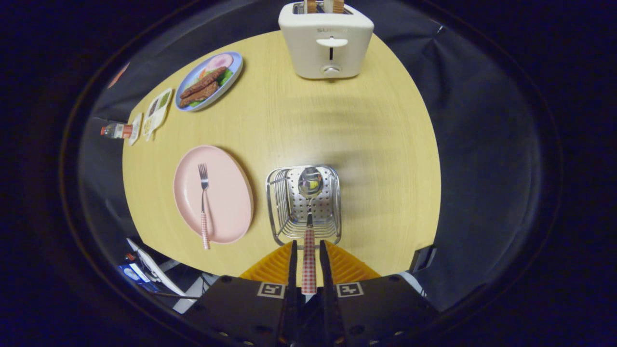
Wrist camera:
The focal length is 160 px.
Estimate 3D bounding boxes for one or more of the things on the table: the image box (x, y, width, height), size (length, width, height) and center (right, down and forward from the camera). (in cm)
pink plate: [174, 146, 79, 97], [22.4, 21.1, 2.0], [-20.6, 5.3, 26.1] cm

